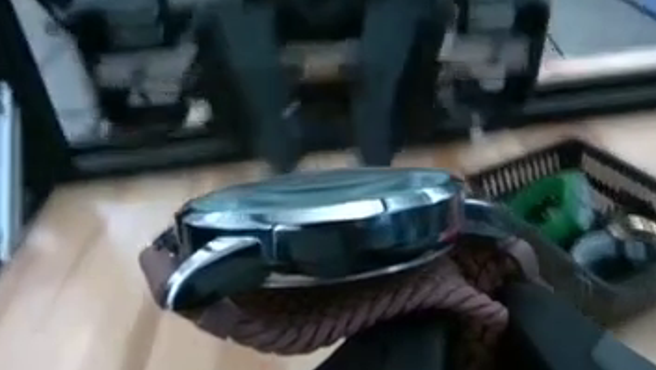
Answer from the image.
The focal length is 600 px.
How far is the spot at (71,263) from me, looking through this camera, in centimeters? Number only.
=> 51
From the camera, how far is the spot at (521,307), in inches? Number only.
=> 3
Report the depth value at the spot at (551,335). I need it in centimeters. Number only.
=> 7
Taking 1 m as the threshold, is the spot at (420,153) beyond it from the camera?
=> nope
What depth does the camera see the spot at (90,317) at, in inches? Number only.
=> 18
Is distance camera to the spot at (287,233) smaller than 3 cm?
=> nope
